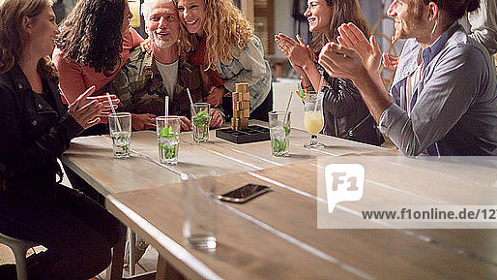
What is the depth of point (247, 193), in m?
1.441
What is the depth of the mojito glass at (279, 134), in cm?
199.3
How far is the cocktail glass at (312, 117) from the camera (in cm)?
214.3
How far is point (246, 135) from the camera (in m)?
2.328
